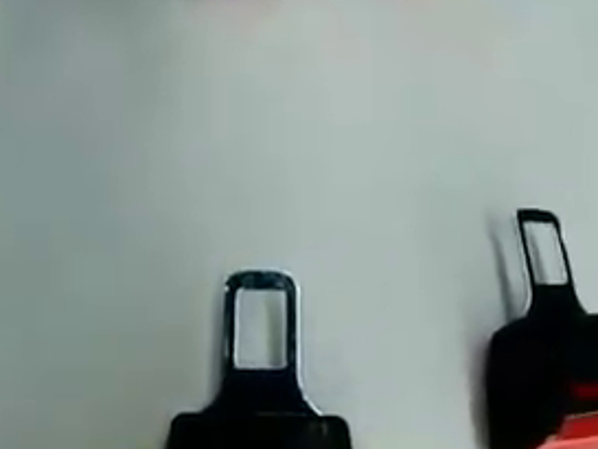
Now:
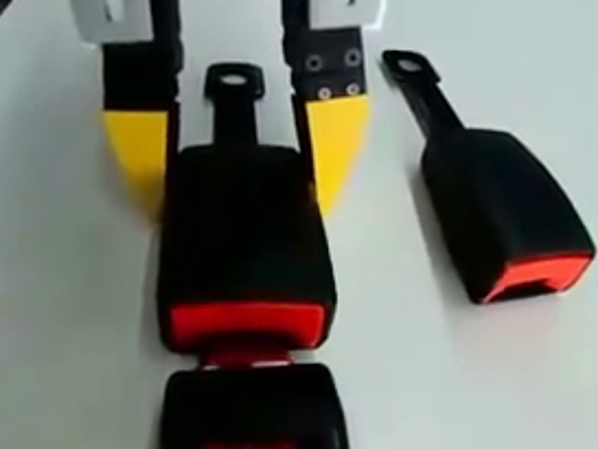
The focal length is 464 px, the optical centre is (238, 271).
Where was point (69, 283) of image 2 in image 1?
out of view
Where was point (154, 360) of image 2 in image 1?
out of view
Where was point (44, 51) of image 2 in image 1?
out of view
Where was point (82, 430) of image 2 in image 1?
[134, 27]
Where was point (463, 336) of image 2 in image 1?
out of view
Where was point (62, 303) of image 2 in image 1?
out of view
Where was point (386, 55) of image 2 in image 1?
out of view
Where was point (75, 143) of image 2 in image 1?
out of view
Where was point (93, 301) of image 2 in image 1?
out of view
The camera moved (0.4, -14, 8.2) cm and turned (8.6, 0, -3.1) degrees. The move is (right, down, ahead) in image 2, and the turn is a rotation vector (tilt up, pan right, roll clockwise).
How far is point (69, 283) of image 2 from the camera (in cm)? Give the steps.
Same point in image 1: out of view, so can't triangulate
Depth by eye ≈ 16.2 cm
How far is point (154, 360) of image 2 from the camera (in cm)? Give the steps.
Same point in image 1: out of view, so can't triangulate
Depth by eye ≈ 14.6 cm
